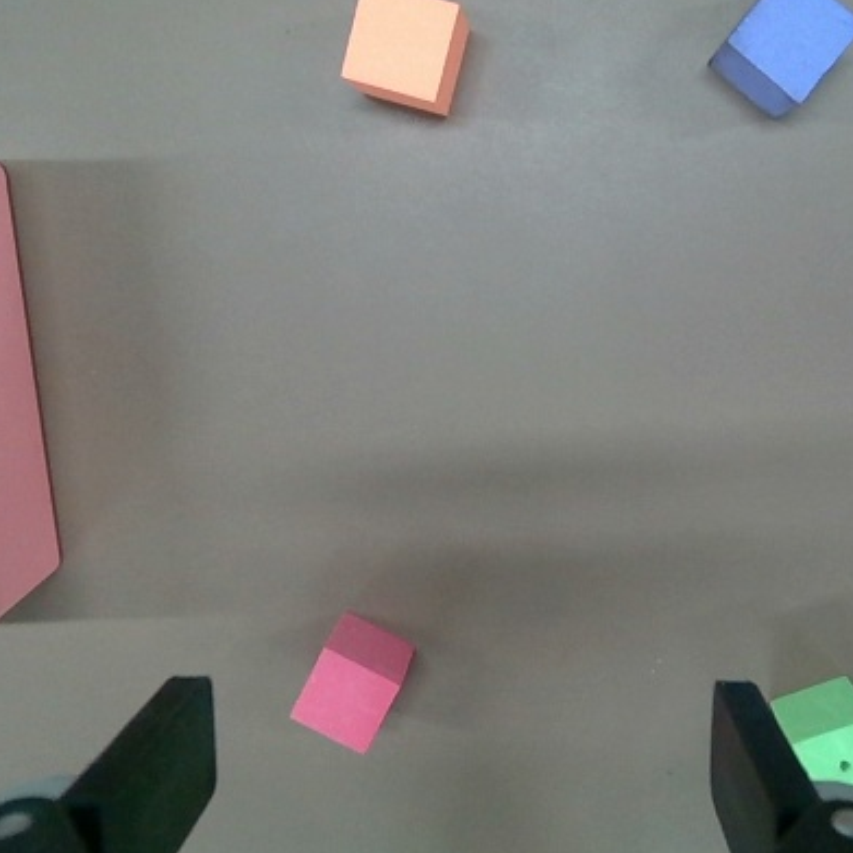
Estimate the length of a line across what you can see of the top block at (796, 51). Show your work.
True size ≈ 5.8 cm
Opposite edges: (748, 12), (824, 74)
Size in pixels = √((824 - 748)² + (74 - 12)²) = 98 px
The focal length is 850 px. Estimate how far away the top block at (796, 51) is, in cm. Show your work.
Distance = focal length × true size / size in pixels = 850 × 5.8 / 98 = 50.3 cm
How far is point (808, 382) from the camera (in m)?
0.59
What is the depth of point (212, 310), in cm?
59.3
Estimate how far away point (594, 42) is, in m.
0.56
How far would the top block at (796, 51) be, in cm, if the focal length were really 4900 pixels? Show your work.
Distance = focal length × true size / size in pixels = 4900 × 5.8 / 98 = 290.0 cm
